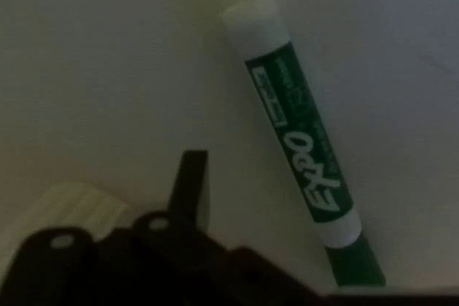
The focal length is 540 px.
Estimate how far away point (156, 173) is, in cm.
20.7
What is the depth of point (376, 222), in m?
0.206
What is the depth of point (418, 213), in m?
0.203
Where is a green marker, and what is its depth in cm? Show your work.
Position in the image: (252, 19)
Edges: (285, 155), (327, 137)
Apparent span = √((327 − 285)² + (155 − 137)²) = 46 px
Real span ≈ 1.6 cm
Depth = focal length × real span ÷ apparent span = 540 × 1.6 ÷ 46 = 18.8 cm
